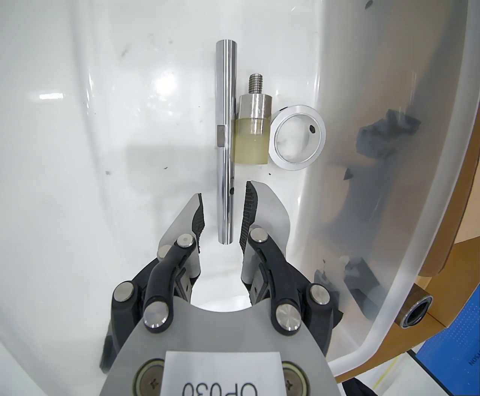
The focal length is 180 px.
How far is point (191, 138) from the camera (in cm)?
14.0
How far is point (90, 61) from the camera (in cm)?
11.2
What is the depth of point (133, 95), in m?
0.123
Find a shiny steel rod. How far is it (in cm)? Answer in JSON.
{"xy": [225, 65], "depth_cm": 12.1}
